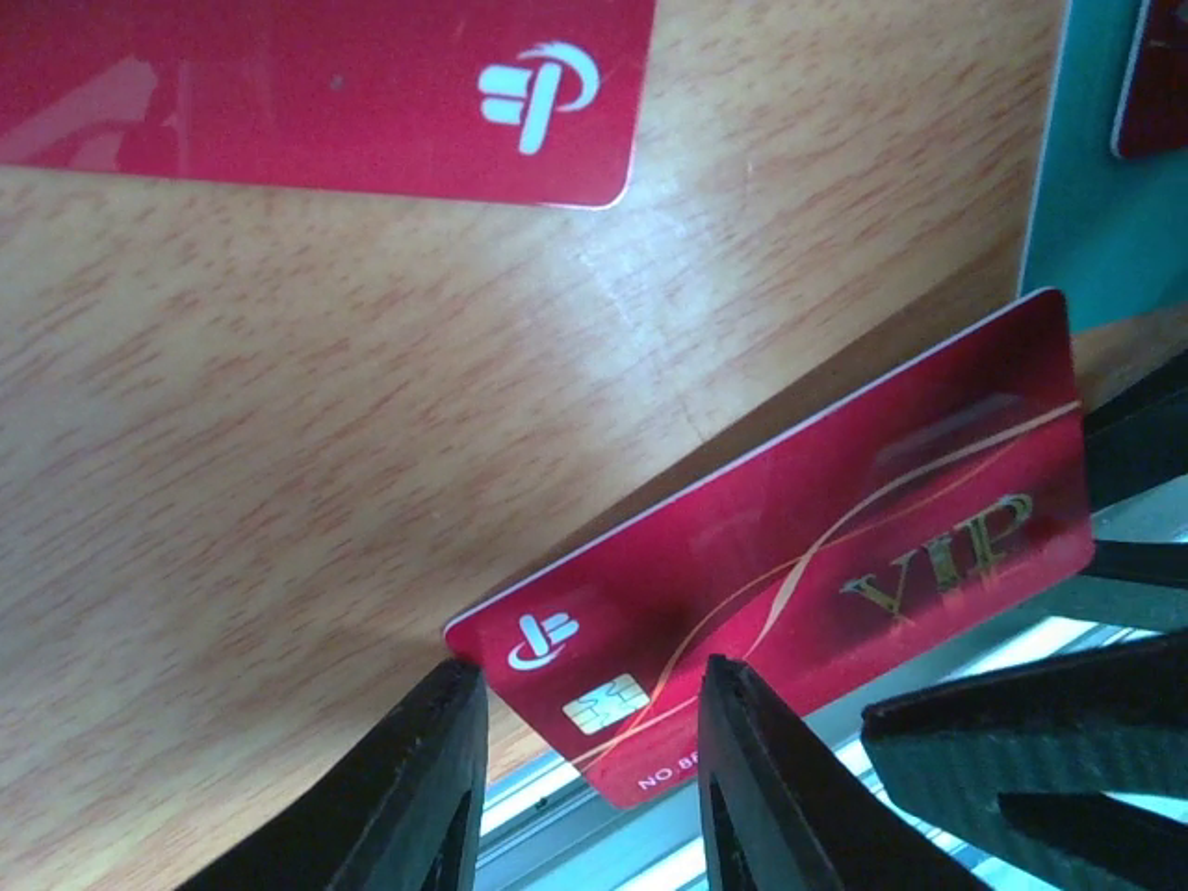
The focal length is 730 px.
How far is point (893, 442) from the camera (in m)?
0.09
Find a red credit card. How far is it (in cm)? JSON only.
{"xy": [921, 505], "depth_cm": 9.9}
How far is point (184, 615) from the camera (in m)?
0.08
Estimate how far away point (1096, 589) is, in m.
0.11
